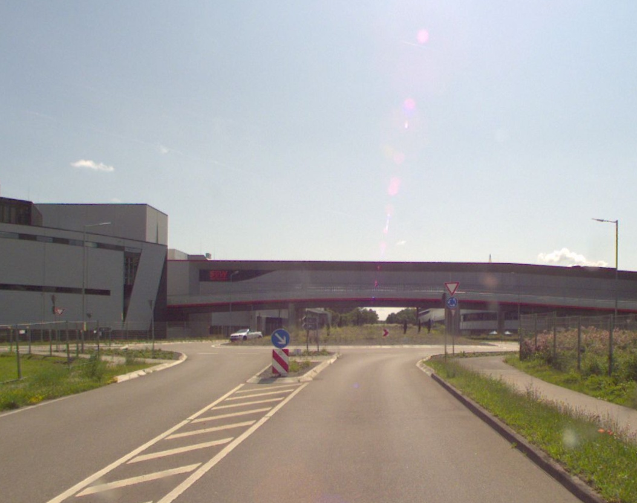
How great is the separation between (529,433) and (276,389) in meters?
8.62

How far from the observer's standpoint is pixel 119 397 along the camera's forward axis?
13.9 meters

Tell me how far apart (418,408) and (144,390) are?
805 centimetres

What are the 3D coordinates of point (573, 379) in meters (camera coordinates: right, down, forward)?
(7.30, 3.59, 15.80)

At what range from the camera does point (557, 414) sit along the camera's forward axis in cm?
835

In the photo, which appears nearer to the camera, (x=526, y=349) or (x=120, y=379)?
(x=120, y=379)

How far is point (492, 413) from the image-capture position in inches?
361

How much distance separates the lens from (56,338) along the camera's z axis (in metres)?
58.4

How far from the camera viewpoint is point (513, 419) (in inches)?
327

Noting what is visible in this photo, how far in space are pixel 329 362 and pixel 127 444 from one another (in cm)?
1821

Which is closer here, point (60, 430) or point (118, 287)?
point (60, 430)

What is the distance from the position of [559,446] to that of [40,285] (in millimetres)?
77598

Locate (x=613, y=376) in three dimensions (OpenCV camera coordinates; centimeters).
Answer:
(797, 332, 1489)

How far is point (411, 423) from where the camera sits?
9.22m

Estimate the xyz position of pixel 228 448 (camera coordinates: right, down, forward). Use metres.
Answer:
(-1.13, 2.51, 7.38)

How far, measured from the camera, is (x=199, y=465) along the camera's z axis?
255 inches

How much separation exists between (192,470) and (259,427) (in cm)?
302

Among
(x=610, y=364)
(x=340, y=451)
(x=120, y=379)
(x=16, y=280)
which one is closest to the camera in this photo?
(x=340, y=451)

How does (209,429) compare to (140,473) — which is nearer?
(140,473)

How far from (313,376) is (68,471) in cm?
1239

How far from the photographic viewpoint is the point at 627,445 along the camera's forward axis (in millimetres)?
6039

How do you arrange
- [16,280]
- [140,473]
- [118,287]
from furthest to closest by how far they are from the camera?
[118,287]
[16,280]
[140,473]

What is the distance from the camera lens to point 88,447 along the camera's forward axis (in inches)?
309
